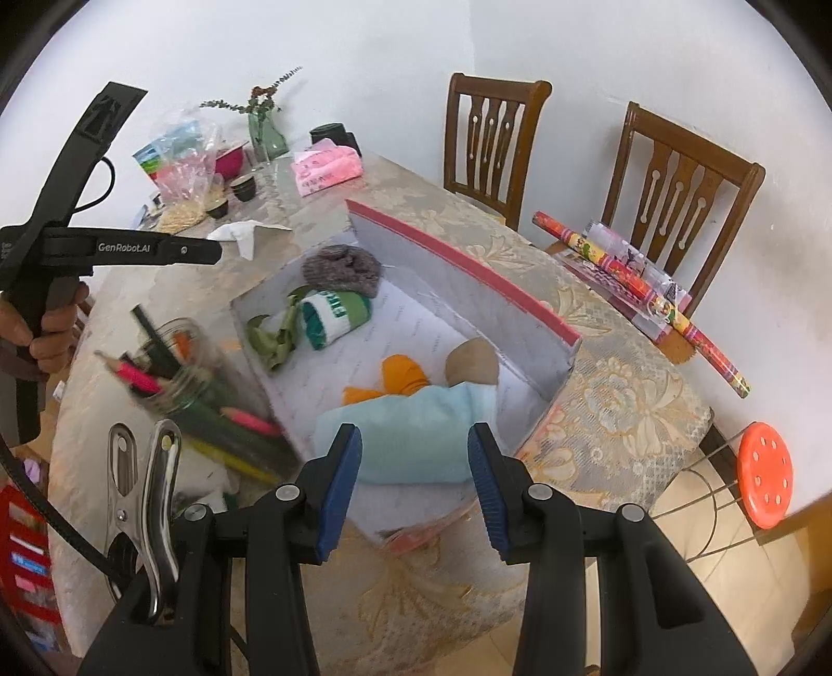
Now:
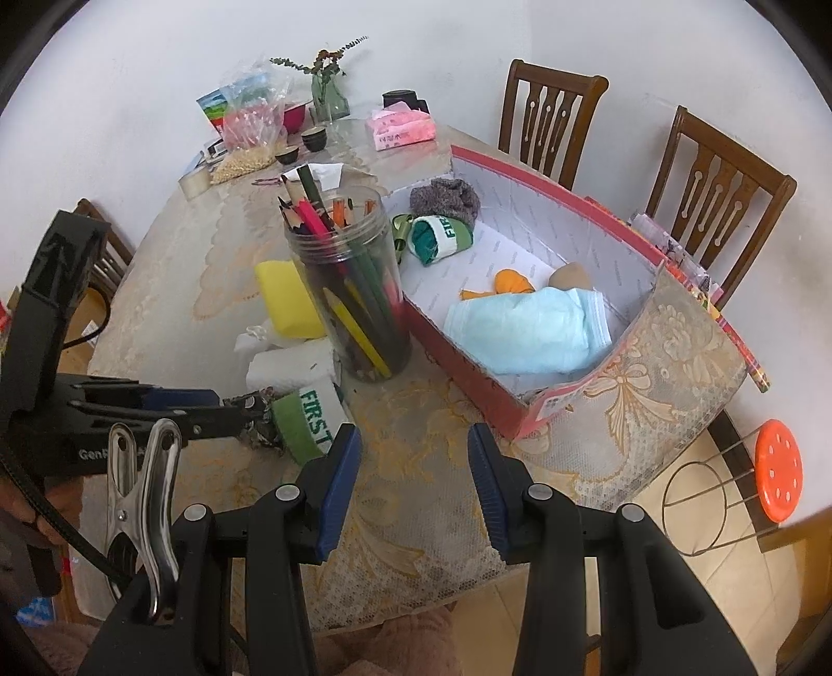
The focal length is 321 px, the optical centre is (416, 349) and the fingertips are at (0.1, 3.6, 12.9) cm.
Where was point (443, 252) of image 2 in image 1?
[335, 334]
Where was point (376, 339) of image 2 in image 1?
[247, 458]
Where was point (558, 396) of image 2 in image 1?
[423, 531]
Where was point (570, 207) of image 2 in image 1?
[467, 270]
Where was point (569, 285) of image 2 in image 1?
[458, 376]
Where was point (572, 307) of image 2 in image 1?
[459, 408]
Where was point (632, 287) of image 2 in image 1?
[547, 364]
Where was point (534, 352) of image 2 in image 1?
[416, 464]
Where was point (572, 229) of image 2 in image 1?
[474, 293]
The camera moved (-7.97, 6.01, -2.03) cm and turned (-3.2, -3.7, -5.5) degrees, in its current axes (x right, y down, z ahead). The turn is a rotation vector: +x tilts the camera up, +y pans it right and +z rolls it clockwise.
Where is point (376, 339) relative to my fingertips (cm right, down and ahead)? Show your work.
In image 1: (247, 458)
Lens distortion: too large to triangulate
Estimated depth ~ 21.3 cm
Right of the camera = (x - centre x) * depth / focal length = (376 - 416) * 21.3 / 321 = -2.7 cm
Down from the camera = (y - centre y) * depth / focal length = (339 - 349) * 21.3 / 321 = -0.7 cm
From the fingertips = (right, down, depth) - fingertips = (-2.7, -0.7, 21.3) - (0.1, 3.6, 12.9) = (-2.8, -4.3, 8.4) cm
Would closing now pinch that exact spot? no
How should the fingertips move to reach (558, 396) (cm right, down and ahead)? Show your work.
In image 1: (423, 531)
Lens distortion: too large to triangulate
Estimated depth ~ 17.8 cm
Right of the camera ~ 8.5 cm
Down from the camera ~ 2.8 cm
From the fingertips = (right, down, depth) - fingertips = (8.5, 2.8, 17.8) - (0.1, 3.6, 12.9) = (8.4, -0.8, 4.9) cm
Would closing now pinch that exact spot? no
